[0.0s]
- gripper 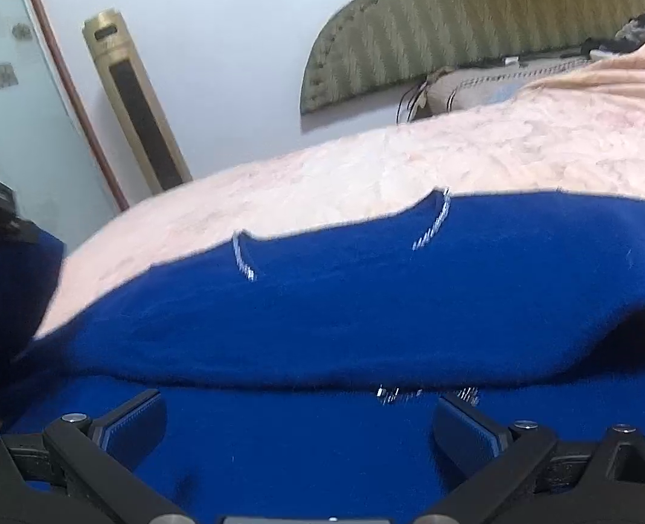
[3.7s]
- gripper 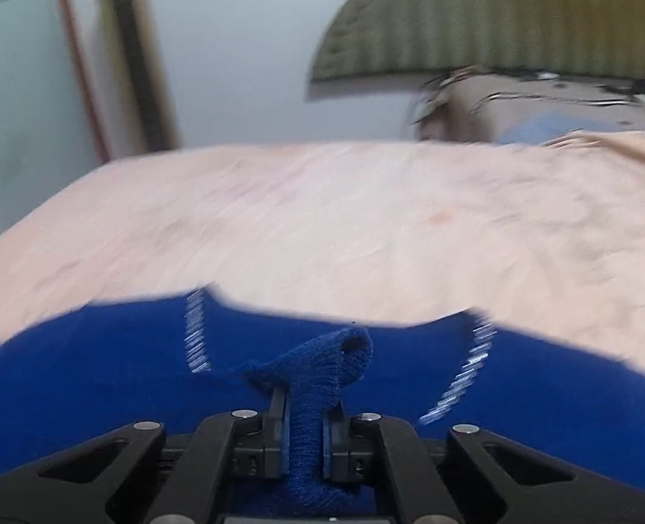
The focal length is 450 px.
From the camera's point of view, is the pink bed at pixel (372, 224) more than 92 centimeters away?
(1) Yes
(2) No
2
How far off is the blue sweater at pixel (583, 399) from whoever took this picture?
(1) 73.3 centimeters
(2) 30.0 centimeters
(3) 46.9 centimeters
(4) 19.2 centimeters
4
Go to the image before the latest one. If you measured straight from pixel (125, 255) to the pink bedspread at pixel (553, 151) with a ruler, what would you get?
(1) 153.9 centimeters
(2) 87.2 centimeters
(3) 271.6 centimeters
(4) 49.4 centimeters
4
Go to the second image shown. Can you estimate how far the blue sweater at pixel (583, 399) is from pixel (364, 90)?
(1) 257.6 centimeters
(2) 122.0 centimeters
2
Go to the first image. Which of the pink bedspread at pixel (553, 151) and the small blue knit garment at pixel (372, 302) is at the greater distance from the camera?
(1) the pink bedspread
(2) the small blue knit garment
1
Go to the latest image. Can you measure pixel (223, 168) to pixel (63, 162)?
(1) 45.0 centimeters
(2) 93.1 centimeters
2
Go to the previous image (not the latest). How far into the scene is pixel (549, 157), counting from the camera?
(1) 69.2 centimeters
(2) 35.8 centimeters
2
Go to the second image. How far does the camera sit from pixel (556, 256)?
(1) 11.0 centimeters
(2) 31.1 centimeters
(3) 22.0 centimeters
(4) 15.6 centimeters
2
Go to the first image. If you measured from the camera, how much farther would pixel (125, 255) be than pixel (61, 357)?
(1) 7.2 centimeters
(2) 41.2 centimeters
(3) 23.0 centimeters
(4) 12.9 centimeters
3
